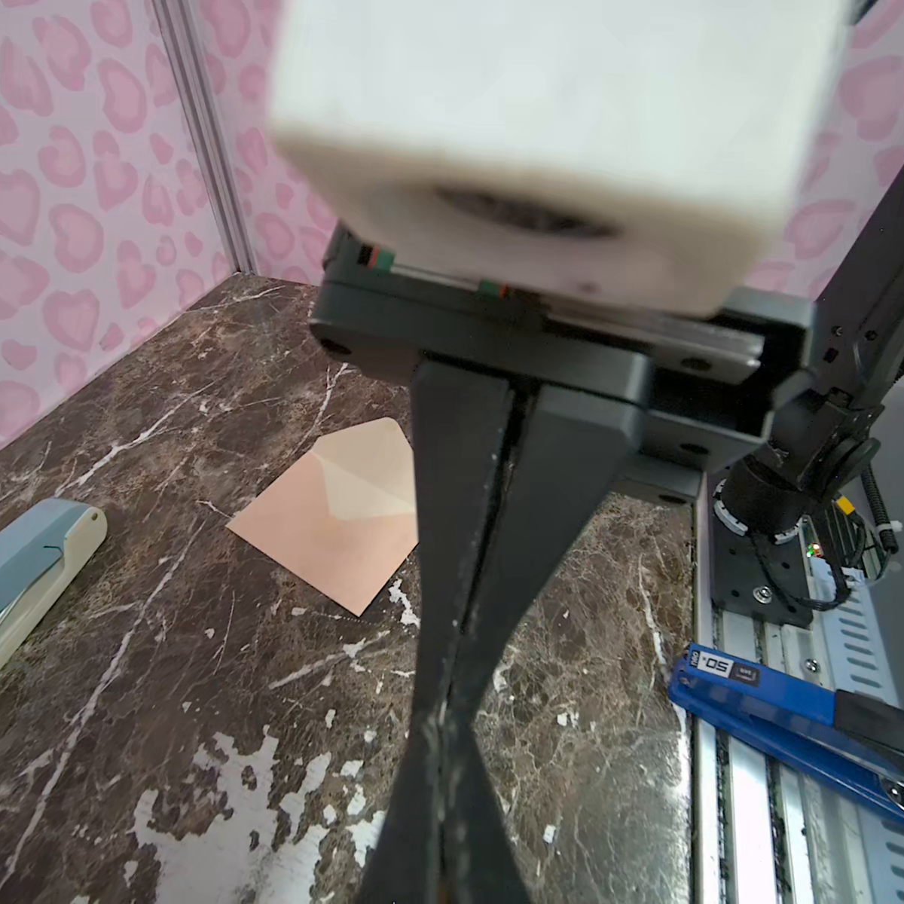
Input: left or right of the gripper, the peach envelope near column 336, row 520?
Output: left
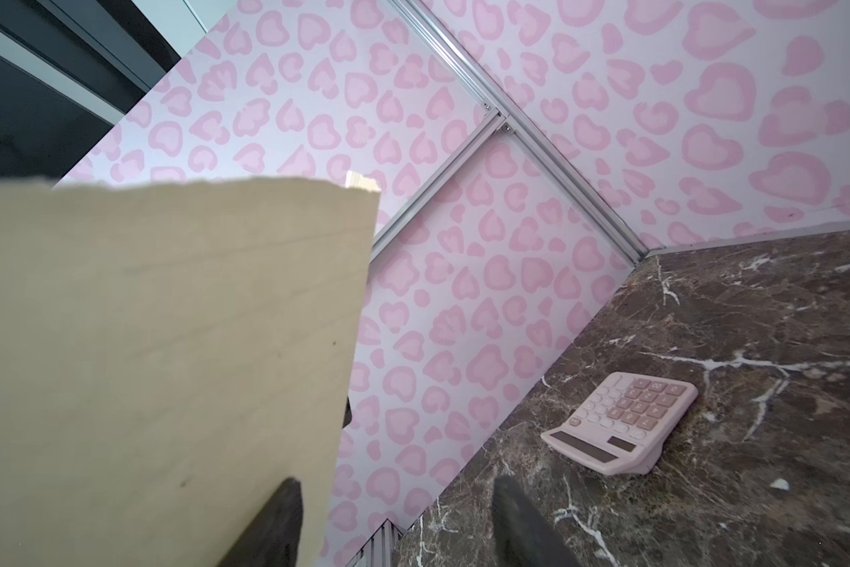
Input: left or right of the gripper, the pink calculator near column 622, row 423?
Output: right
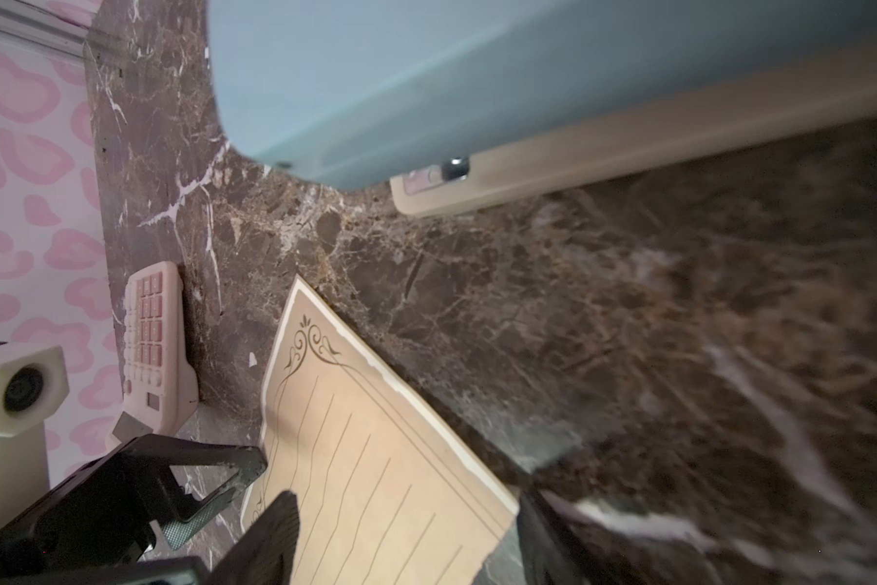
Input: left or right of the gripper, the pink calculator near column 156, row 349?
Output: left
